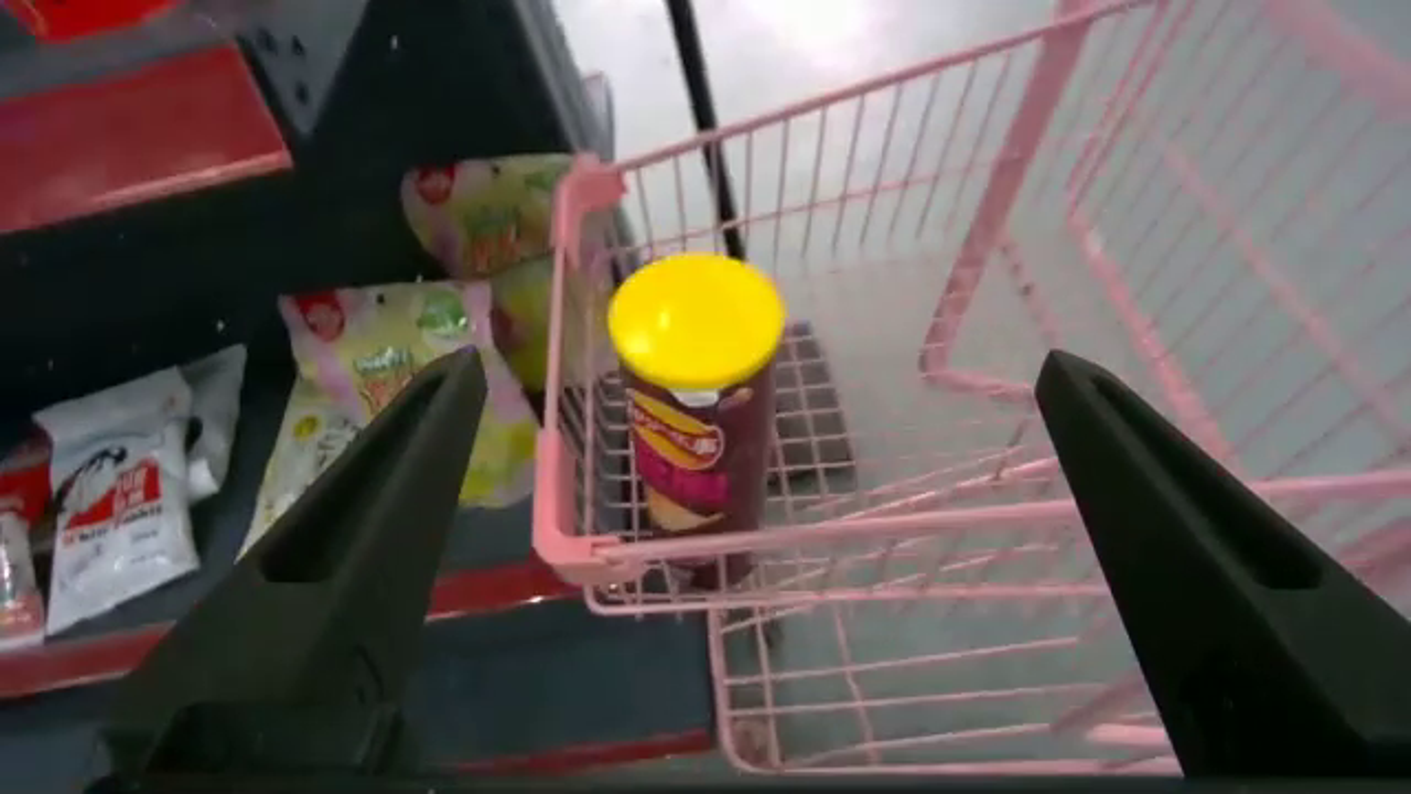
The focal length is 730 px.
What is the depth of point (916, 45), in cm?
175.9
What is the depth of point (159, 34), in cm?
25.4
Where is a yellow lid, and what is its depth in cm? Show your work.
Pixel: (697, 305)
Endpoints: (609, 322), (783, 322)
Size in pixels = 783 - 609 = 174 px
Real size ~ 6.7 cm
Distance from the camera = focal length * real size / size in pixels = 730 * 6.7 / 174 = 28.1 cm
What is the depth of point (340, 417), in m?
0.673
